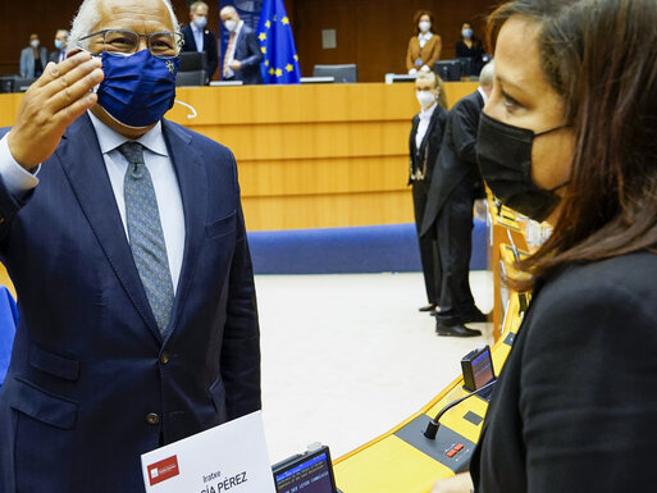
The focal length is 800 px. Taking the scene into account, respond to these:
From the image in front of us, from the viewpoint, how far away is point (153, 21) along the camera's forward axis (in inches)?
58.2

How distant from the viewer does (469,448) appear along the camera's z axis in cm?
156

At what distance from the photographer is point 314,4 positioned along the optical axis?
14.4 metres

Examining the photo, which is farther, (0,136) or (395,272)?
(395,272)

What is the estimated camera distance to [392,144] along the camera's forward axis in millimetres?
7679

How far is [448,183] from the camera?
16.8ft

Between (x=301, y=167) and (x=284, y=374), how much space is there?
3.47 m

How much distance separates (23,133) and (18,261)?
25 centimetres

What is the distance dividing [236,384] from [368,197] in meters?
6.23

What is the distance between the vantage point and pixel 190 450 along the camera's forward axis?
110 cm

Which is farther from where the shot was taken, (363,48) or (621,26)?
(363,48)

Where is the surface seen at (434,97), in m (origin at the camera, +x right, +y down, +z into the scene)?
(0.74, -1.03, 5.52)

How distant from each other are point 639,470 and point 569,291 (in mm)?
143

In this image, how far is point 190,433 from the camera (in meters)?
1.39

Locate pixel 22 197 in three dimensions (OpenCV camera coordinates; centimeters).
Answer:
(-46, -7, 122)

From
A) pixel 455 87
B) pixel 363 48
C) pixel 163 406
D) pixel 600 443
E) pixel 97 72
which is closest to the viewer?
pixel 600 443

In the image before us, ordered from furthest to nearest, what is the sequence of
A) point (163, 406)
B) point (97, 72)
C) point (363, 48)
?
point (363, 48)
point (163, 406)
point (97, 72)

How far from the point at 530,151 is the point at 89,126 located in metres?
0.91

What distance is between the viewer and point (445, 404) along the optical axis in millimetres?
1770

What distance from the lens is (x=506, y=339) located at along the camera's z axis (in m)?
2.28

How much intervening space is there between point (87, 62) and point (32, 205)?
28cm

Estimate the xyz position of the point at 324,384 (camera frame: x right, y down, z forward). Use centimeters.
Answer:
(-2, 75, 433)

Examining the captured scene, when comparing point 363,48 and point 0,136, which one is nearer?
point 0,136
